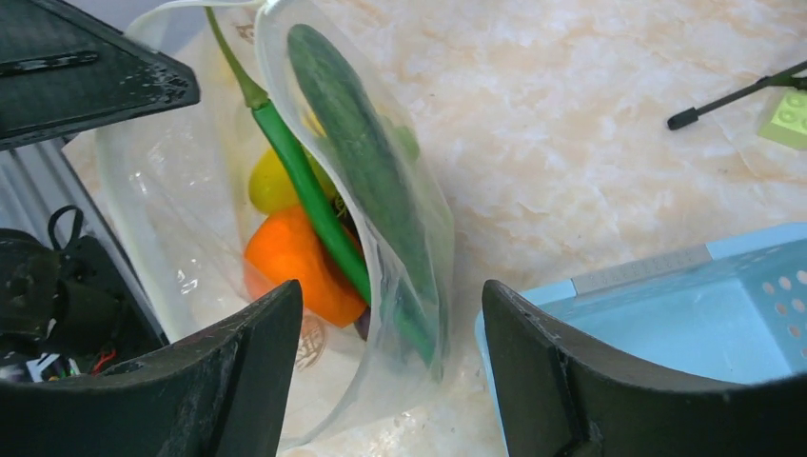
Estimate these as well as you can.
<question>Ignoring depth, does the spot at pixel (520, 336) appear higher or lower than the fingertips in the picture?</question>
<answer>lower</answer>
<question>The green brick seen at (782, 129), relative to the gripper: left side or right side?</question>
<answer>right</answer>
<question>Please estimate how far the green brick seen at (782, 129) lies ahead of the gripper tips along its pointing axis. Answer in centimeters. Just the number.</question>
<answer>19.0</answer>
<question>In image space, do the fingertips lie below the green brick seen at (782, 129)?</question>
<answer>yes</answer>
